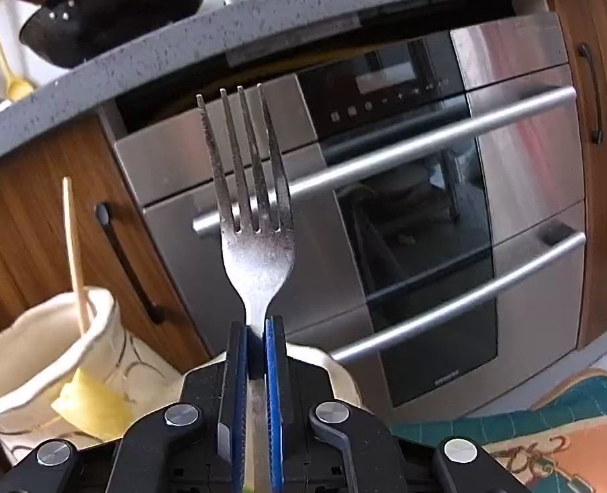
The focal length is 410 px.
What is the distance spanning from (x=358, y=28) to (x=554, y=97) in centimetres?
26.8

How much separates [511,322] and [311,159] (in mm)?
409

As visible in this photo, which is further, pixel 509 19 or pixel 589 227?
pixel 589 227

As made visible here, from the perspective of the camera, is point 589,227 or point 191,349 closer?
point 191,349

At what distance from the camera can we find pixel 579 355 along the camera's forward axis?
0.677m

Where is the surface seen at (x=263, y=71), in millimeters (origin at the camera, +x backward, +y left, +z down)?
(-440, 42, -199)

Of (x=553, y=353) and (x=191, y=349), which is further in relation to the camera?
(x=553, y=353)

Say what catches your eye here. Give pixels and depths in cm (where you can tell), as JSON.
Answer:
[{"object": "teal mat", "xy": [585, 445]}, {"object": "steel fork", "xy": [250, 204]}, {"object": "grey counter", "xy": [190, 29], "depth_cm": 32.6}, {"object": "steel oven", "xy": [426, 219], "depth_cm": 48.4}]

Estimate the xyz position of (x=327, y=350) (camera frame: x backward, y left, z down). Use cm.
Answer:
(-51.5, -3.2, 13.2)

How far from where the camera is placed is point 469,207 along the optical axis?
491 mm

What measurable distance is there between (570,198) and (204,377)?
0.615 meters

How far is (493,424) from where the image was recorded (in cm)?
21.0

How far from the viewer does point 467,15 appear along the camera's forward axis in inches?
17.72

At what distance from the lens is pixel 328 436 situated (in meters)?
0.075

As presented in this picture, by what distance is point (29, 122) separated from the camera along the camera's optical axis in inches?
12.53

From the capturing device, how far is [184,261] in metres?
0.432

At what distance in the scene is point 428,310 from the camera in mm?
490

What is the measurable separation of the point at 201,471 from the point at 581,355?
0.867 meters
